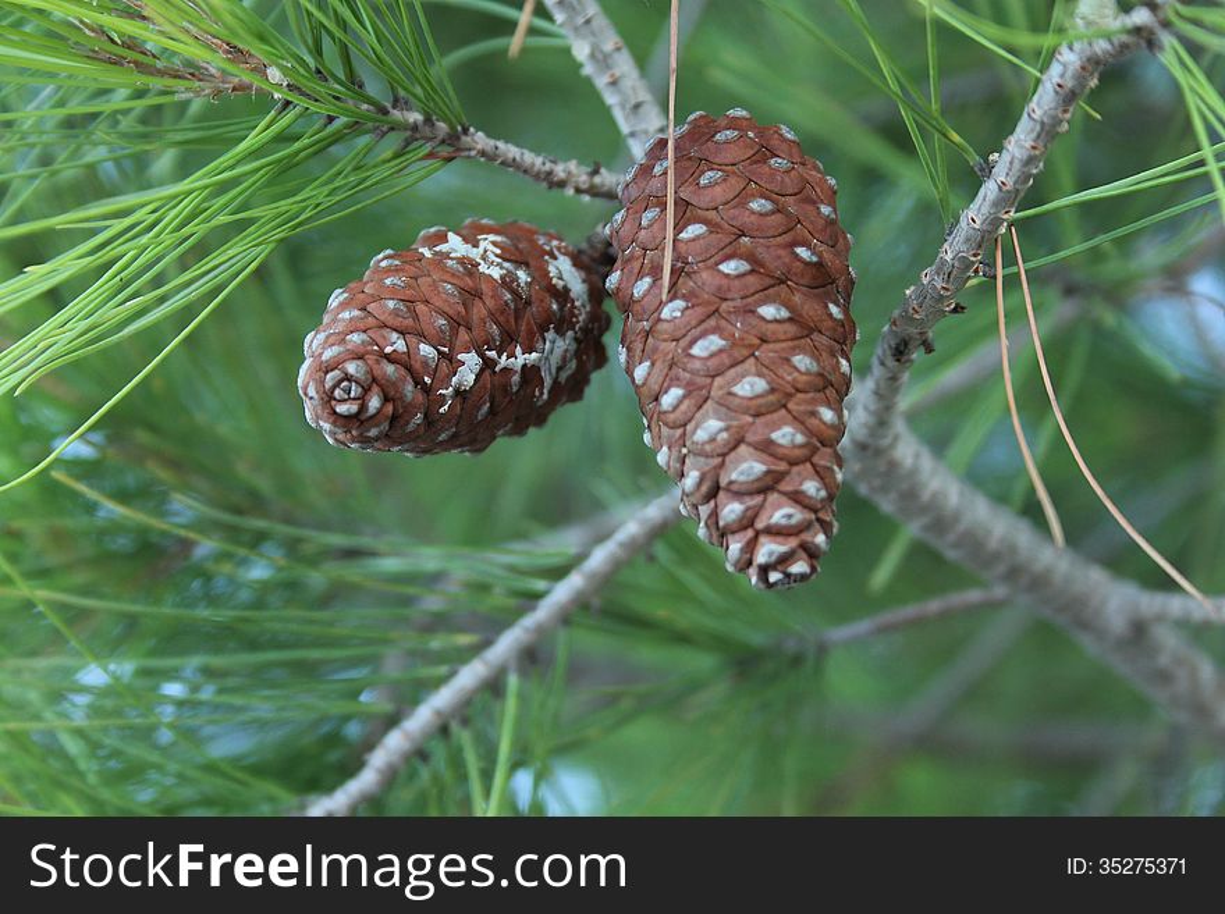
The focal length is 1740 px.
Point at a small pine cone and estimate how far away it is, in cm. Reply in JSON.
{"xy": [741, 338], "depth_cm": 29.2}
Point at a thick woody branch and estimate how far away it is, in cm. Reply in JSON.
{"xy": [499, 657], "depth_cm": 38.8}
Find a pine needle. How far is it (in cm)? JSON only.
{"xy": [1015, 415], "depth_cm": 30.6}
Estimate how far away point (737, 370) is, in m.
0.290
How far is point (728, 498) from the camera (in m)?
0.286
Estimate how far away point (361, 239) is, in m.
0.512
